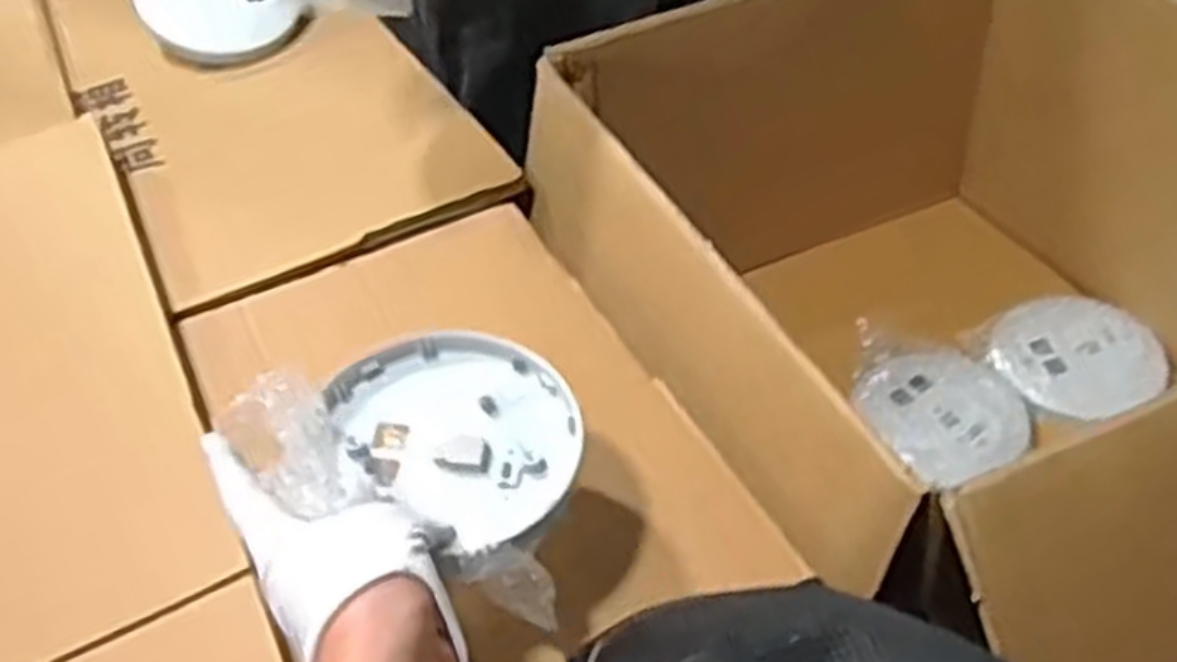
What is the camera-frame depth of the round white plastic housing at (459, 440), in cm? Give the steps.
Opposite edges: (353, 361), (559, 508)
Actual span parallel to the image plane ≈ 12.4 cm
Span in the image = √((559 - 353)² + (508 - 361)²) = 253 px
Focal length ≈ 1160 px
Distance from the camera = focal length · actual span / span in the image = 1160 · 12.4 / 253 = 56.9 cm
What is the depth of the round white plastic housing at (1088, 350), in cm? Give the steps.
Opposite edges: (989, 336), (1169, 381)
Actual span parallel to the image plane ≈ 15.2 cm
Span in the image = √((1169 - 989)² + (381 - 336)²) = 186 px
Distance from the camera = focal length · actual span / span in the image = 1160 · 15.2 / 186 = 94.8 cm
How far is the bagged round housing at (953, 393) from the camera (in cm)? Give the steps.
Opposite edges: (856, 320), (1003, 466)
Actual span parallel to the image plane ≈ 16.3 cm
Span in the image = √((1003 - 856)² + (466 - 320)²) = 207 px
Distance from the camera = focal length · actual span / span in the image = 1160 · 16.3 / 207 = 91.3 cm
